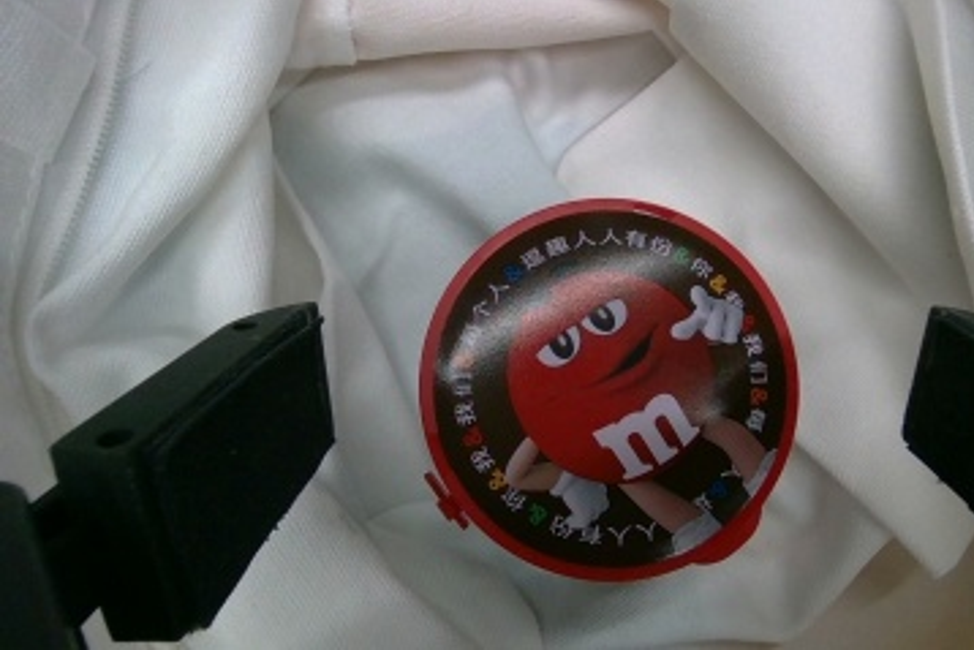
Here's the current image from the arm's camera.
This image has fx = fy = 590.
What would you say the width of the round red candy tin is in mm? Leave out the unit.
62
